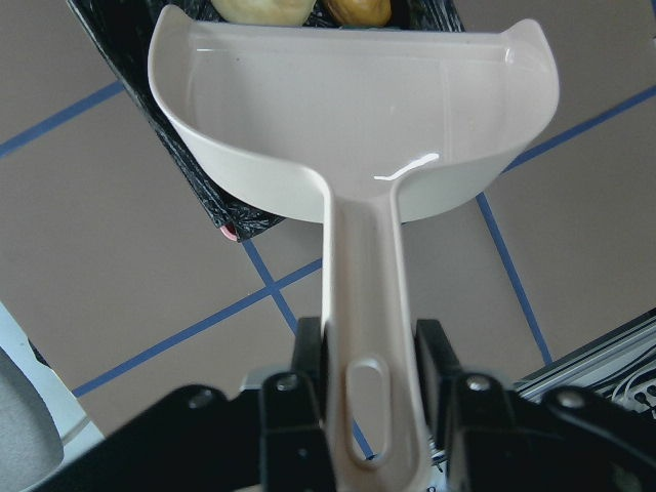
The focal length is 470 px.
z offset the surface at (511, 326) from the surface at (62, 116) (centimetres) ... 10
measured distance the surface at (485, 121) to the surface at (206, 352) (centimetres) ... 40
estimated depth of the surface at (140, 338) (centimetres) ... 51
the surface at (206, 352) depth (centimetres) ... 53
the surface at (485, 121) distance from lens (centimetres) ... 26
